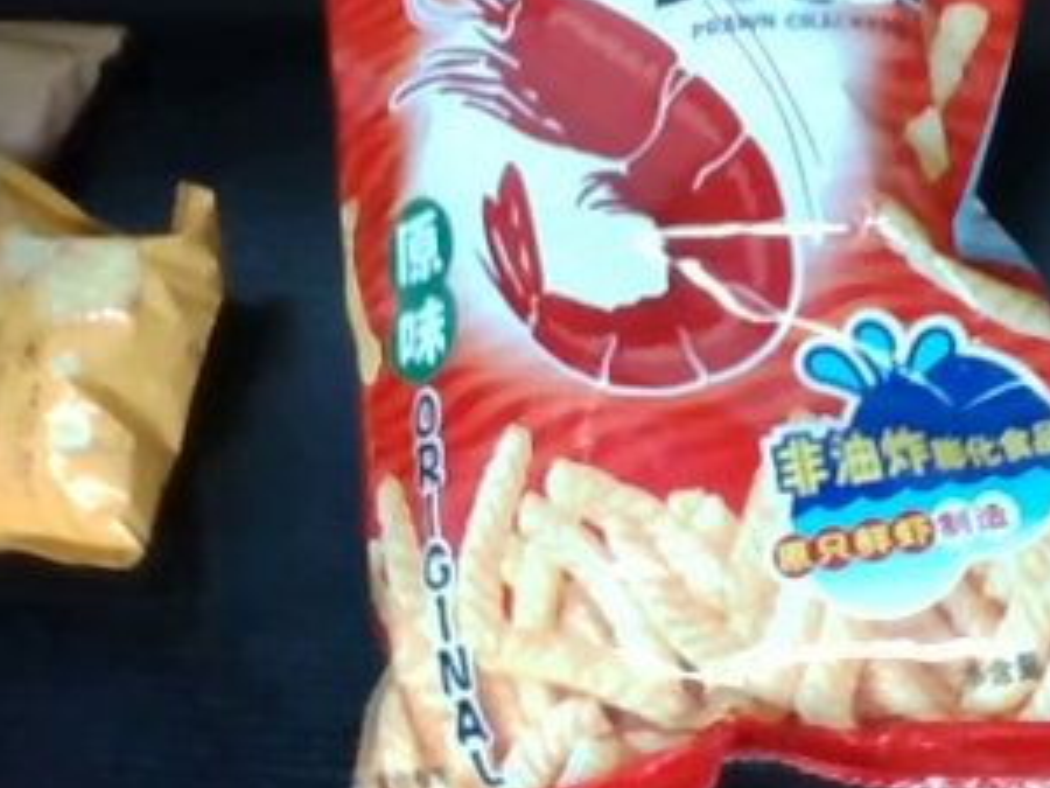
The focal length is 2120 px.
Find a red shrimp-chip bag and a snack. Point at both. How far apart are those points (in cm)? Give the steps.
Red shrimp-chip bag: pixel (743, 471), depth ≈ 35.5 cm
Snack: pixel (36, 446), depth ≈ 42.5 cm
Difference in the image plane ≈ 14.0 cm
Depth difference = 42.5 - 35.5 = 7.0 cm
Straight-line distance = √(difference in the image plane² + depth difference²) = √(14.0² + 7.0²) = 15.7 cm
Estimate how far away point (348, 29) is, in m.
0.425
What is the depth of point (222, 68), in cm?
49.3
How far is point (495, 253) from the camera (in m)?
0.378
